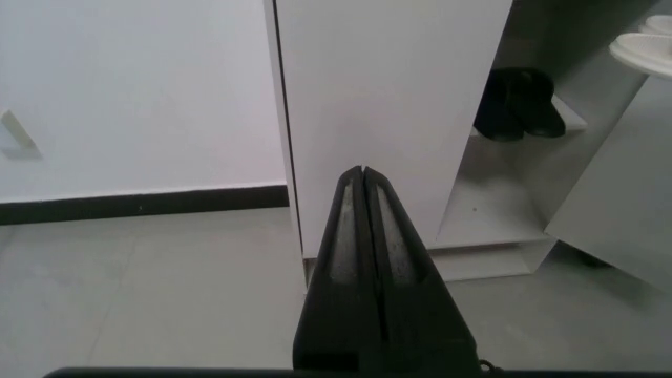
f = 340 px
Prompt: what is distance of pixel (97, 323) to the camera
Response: 66.2 cm

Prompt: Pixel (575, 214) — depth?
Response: 57.2 cm

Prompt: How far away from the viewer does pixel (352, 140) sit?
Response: 42.3 cm

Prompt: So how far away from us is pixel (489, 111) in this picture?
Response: 53.6 cm

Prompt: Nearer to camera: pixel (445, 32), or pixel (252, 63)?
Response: pixel (445, 32)

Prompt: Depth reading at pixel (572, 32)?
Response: 55.6 cm

